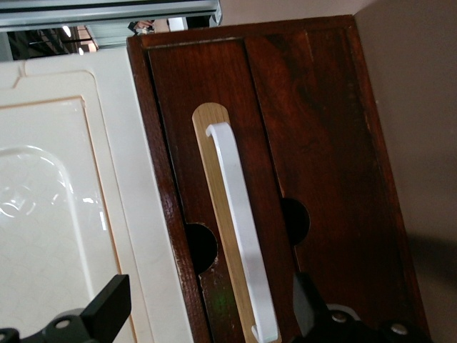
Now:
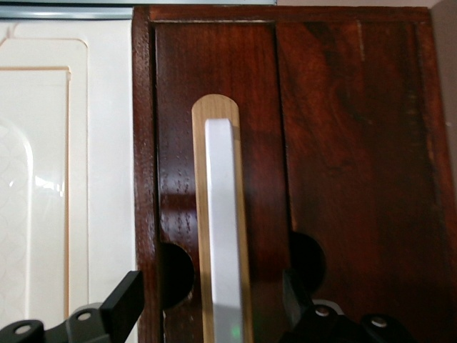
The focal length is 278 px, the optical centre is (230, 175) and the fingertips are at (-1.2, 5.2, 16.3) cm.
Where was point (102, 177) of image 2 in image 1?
[130, 183]
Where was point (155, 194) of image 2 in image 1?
[175, 188]
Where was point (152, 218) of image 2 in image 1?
[176, 207]
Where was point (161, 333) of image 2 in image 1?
[199, 291]
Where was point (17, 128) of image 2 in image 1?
[48, 153]
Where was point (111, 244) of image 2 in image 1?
[148, 233]
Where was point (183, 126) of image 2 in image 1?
[188, 132]
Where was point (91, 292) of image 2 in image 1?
[140, 273]
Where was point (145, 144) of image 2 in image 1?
[160, 150]
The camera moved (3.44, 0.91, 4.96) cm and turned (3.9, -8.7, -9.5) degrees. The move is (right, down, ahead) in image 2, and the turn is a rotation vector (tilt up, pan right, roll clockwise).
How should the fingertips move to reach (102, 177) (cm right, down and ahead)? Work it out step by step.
Match in image 1: (130, 183)
Lens distortion: small
Without the rotation = (130, 183) rotated by (-3.9, 8.7, 9.5) degrees = (174, 189)
Disparity in x = 174 - 102 = 72 px
Pixels from centre = 174 - 230 = -56 px
Depth = (focal length * move right - pixels from centre * move ahead) / disparity = (278 * 3.44 - (-56) * 4.96) / 72 = (956.32 - (-277.76)) / 72 = 1234.08 / 72 = 17.1 cm
Right of the camera = (x - centre x) * depth / focal length = (102 - 230) * 17.1 / 278 = -7.9 cm
Down from the camera = (y - centre y) * depth / focal length = (177 - 175) * 17.1 / 278 = 0.1 cm
Offset = (right, down, depth) - fingertips = (-7.9, 0.1, 17.1) - (-1.2, 5.2, 16.3) = (-6.7, -5.1, 0.8) cm
Between the fingers? no
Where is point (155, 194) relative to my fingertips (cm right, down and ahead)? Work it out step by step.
Match in image 1: (175, 188)
Lens distortion: small
Without the rotation = (175, 188) rotated by (-3.9, 8.7, 9.5) degrees = (215, 201)
Disparity in x = 215 - 155 = 60 px
Pixels from centre = 215 - 230 = -15 px
Depth = (focal length * move right - pixels from centre * move ahead) / disparity = (278 * 3.44 - (-15) * 4.96) / 60 = (956.32 - (-74.4)) / 60 = 1030.72 / 60 = 17.2 cm
Right of the camera = (x - centre x) * depth / focal length = (155 - 230) * 17.2 / 278 = -4.6 cm
Down from the camera = (y - centre y) * depth / focal length = (194 - 175) * 17.2 / 278 = 1.2 cm
Offset = (right, down, depth) - fingertips = (-4.6, 1.2, 17.2) - (-1.2, 5.2, 16.3) = (-3.4, -4.0, 0.9) cm
Between the fingers? no
